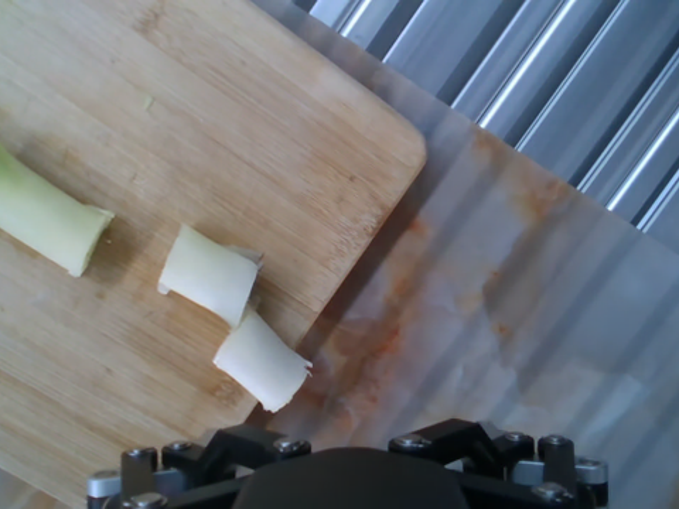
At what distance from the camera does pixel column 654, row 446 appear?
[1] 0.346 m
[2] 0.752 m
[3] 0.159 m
1

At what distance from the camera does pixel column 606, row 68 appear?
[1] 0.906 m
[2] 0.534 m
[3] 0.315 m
3

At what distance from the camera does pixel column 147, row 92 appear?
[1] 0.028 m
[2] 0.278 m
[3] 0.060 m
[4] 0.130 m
2

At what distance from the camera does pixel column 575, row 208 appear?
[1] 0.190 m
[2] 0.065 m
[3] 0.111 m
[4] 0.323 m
4

